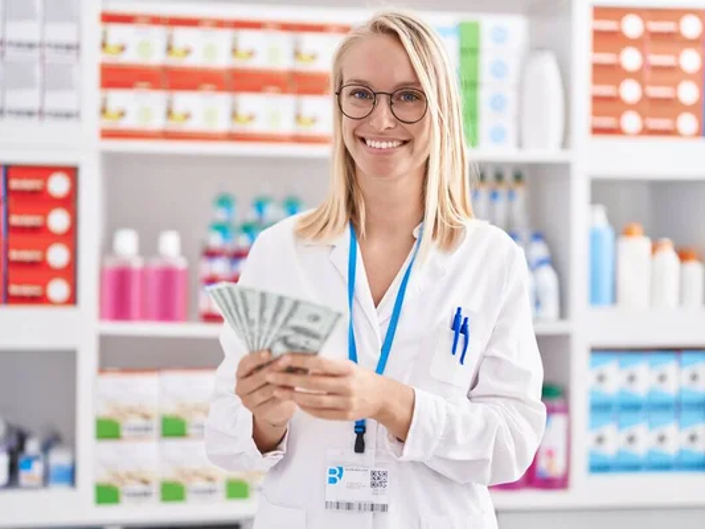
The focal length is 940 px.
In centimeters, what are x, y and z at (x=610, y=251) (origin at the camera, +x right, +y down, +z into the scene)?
(84, -4, 307)

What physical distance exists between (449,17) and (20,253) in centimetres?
165

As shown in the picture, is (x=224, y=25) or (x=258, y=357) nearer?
(x=258, y=357)

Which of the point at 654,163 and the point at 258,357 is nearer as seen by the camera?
the point at 258,357

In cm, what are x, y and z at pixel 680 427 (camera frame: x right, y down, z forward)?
(109, 54, 311)

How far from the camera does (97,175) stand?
9.42 ft

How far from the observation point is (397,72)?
1.51m

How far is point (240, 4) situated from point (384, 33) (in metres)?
1.87

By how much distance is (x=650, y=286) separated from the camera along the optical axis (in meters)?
3.11

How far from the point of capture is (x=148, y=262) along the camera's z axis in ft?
10.1

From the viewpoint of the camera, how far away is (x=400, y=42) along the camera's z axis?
4.99ft

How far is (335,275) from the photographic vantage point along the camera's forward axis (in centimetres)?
159

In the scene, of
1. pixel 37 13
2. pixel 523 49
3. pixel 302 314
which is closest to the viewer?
pixel 302 314

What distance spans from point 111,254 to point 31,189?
1.37 feet

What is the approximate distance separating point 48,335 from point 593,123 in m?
1.86

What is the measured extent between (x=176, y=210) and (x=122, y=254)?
1.32ft

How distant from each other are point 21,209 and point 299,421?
5.39 feet

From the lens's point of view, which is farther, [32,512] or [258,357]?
[32,512]

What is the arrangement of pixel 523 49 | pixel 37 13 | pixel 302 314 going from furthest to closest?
pixel 523 49
pixel 37 13
pixel 302 314

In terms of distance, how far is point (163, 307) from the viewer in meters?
2.96

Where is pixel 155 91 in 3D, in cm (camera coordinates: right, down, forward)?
(-60, -53, 287)

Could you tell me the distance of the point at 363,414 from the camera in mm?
1353

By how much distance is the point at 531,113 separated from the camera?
3.03 m
